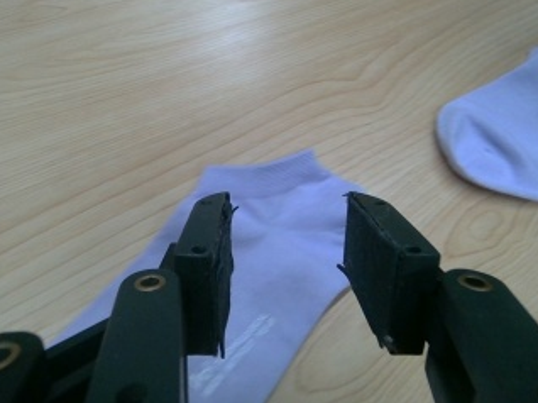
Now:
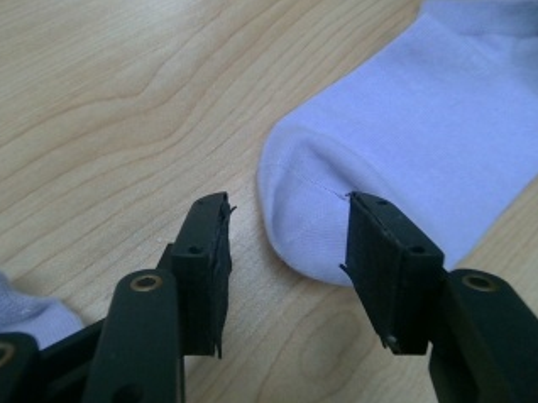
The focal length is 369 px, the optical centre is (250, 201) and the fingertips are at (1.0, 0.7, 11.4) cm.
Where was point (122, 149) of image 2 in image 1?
[350, 108]
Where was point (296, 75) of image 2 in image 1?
[451, 82]
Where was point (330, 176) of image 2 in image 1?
[481, 137]
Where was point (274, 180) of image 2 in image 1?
[453, 132]
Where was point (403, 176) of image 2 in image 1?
[528, 144]
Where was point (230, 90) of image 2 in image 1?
[410, 85]
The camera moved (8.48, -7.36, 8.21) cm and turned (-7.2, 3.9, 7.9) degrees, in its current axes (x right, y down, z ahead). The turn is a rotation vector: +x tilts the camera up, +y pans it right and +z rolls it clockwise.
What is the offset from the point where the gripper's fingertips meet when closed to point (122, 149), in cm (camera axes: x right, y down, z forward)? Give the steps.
Match in image 1: (350, 108)
Lens distortion: small
Corrected for the turn = (350, 108) rotated by (7.2, -3.9, -7.9) degrees = (310, 47)
Shift in x = 310 - 122 = 188 px
Pixels from centre = 310 - 250 = 60 px
Depth = (focal length * move right - pixels from centre * move ahead) / shift = (369 * 8.48 - 60 * 8.21) / 188 = (3129.12 - 492.6) / 188 = 2636.52 / 188 = 14.0 cm
Right of the camera = (x - centre x) * depth / focal length = (122 - 250) * 14.0 / 369 = -4.9 cm
Down from the camera = (y - centre y) * depth / focal length = (149 - 201) * 14.0 / 369 = -2.0 cm
Offset = (right, down, depth) - fingertips = (-4.9, -2.0, 14.0) - (1.0, 0.7, 11.4) = (-5.9, -2.7, 2.6) cm
Between the fingers? no
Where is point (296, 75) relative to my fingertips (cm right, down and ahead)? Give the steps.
Match in image 1: (451, 82)
Lens distortion: small
Corrected for the turn = (451, 82) rotated by (7.2, -3.9, -7.9) degrees = (408, 8)
Shift in x = 408 - 296 = 112 px
Pixels from centre = 408 - 250 = 158 px
Depth = (focal length * move right - pixels from centre * move ahead) / shift = (369 * 8.48 - 158 * 8.21) / 112 = (3129.12 - 1297.18) / 112 = 1831.94 / 112 = 16.4 cm
Right of the camera = (x - centre x) * depth / focal length = (296 - 250) * 16.4 / 369 = 2.0 cm
Down from the camera = (y - centre y) * depth / focal length = (75 - 201) * 16.4 / 369 = -5.6 cm
Offset = (right, down, depth) - fingertips = (2.0, -5.6, 16.4) - (1.0, 0.7, 11.4) = (1.0, -6.3, 5.0) cm
Between the fingers? no
